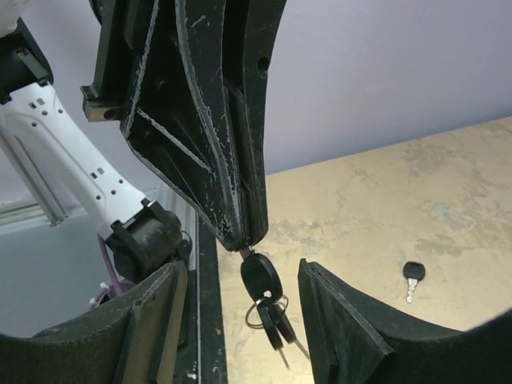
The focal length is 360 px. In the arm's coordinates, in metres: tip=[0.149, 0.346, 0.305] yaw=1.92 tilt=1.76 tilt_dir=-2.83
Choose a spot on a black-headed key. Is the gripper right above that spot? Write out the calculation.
Black-headed key: at (260, 274)
Where the gripper would land: (250, 284)
Error right in the picture: about 0.005 m
Error up in the picture: about 0.001 m
Picture right, in the arm's axes = (cos(yaw), sin(yaw)) = (cos(1.92), sin(1.92)) = (-0.342, 0.940)
Picture up, in the arm's axes = (-sin(yaw), cos(yaw)) = (-0.940, -0.342)
Move = error right * picture right + error up * picture up = 0.005 * (-0.342, 0.940) + 0.001 * (-0.940, -0.342) = (-0.003, 0.004) m
Target = tip + move = (0.149, 0.346) + (-0.003, 0.004) = (0.146, 0.350) m
Length of the move = sqrt((-0.003)^2 + 0.004^2) = 0.005 m
Lined up (within 0.02 m)? 0.005 < 0.02, so yes
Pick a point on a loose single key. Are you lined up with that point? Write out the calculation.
Loose single key: at (412, 274)
Where the gripper would land: (250, 284)
Error right in the picture: about 0.164 m
Error up in the picture: about 0.210 m
Picture right, in the arm's axes = (cos(yaw), sin(yaw)) = (cos(1.92), sin(1.92)) = (-0.342, 0.940)
Picture up, in the arm's axes = (-sin(yaw), cos(yaw)) = (-0.940, -0.342)
Move = error right * picture right + error up * picture up = 0.164 * (-0.342, 0.940) + 0.210 * (-0.940, -0.342) = (-0.253, 0.082) m
Target = tip + move = (0.149, 0.346) + (-0.253, 0.082) = (-0.104, 0.428) m
Length of the move = sqrt((-0.253)^2 + 0.082^2) = 0.266 m
Lined up (within 0.02 m)? 0.266 >= 0.02, so no
